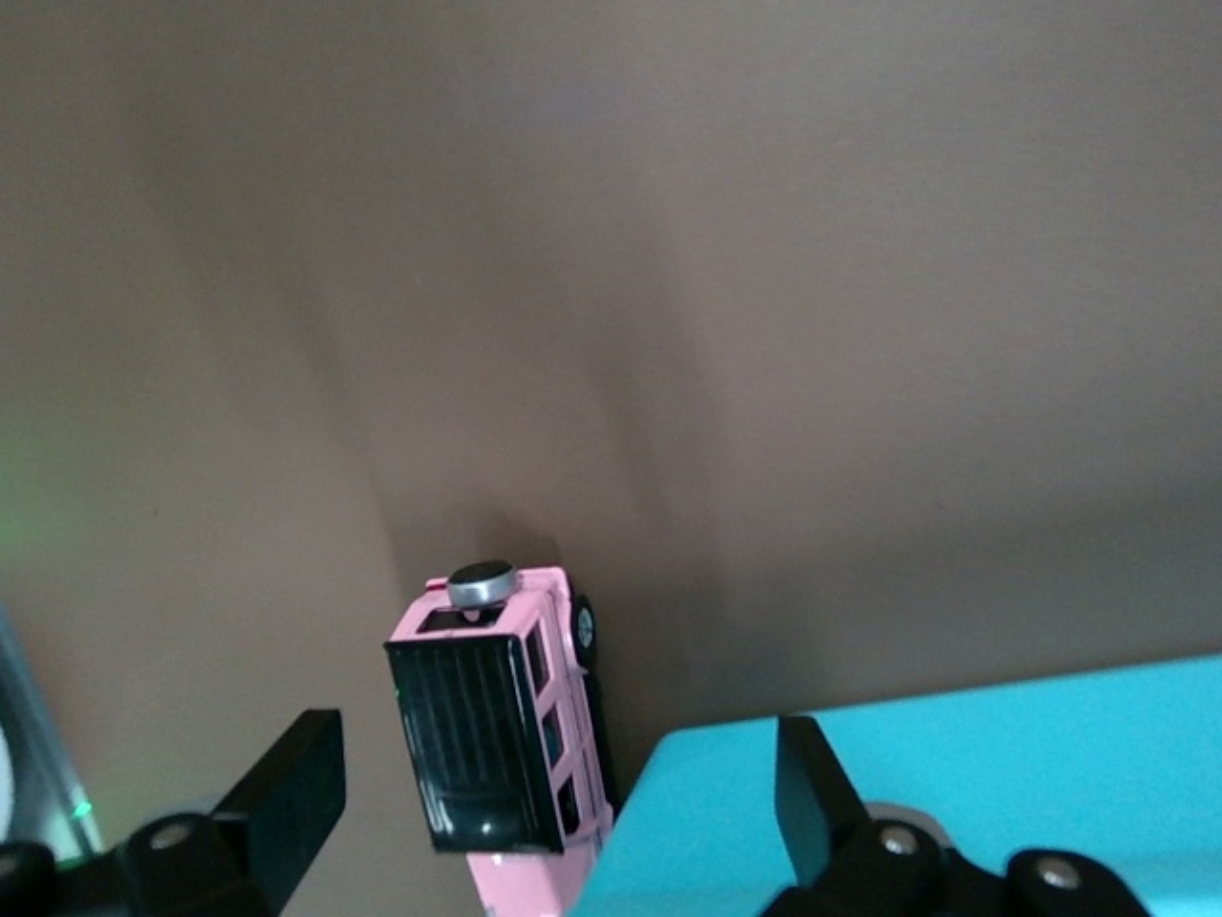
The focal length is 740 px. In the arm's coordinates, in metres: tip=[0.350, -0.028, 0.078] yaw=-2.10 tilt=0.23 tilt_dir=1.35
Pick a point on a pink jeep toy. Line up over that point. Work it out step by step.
Pink jeep toy: at (501, 725)
Spot straight below the gripper: (631, 605)
Offset right in the image ≈ -0.024 m
Offset up in the image ≈ -0.014 m
Image right, in the arm's axes = (cos(yaw), sin(yaw)) = (cos(-2.10), sin(-2.10)) = (-0.505, -0.863)
Image up, in the arm's axes = (-sin(yaw), cos(yaw)) = (0.863, -0.505)
Move = offset right × image right + offset up × image up = -0.024 × (-0.505, -0.863) + (-0.014) × (0.863, -0.505) = (0.000, 0.028) m
Goal = tip + move = (0.350, -0.028) + (0.000, 0.028) = (0.350, 0.000) m
Distance to move = √(0.000² + 0.028²) = 0.028 m
Lined up before moving (within 0.02 m)? 0.028 ≥ 0.02, so no
